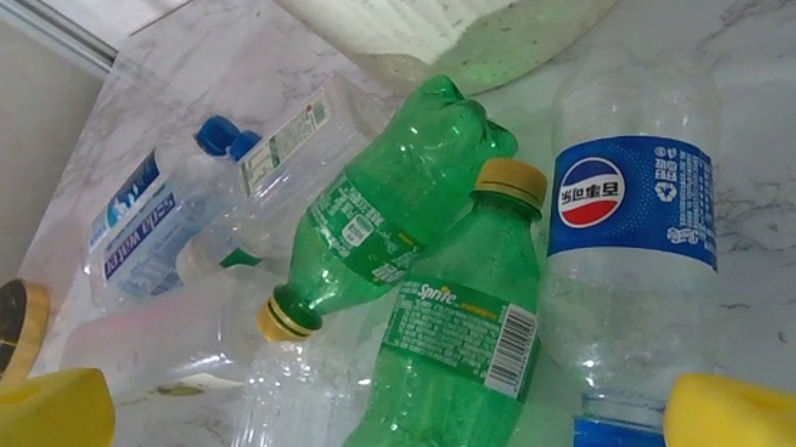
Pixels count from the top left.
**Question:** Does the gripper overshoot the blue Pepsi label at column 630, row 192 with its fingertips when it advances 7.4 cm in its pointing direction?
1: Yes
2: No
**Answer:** 2

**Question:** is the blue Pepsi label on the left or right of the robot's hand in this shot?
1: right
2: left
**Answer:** 1

